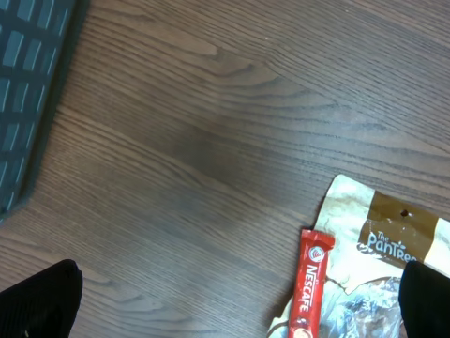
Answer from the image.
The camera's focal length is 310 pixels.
**How far would my fingertips travel in a straight line to get to the red stick packet @ x=316, y=240? In mm, please. Leave out the unit.**
229

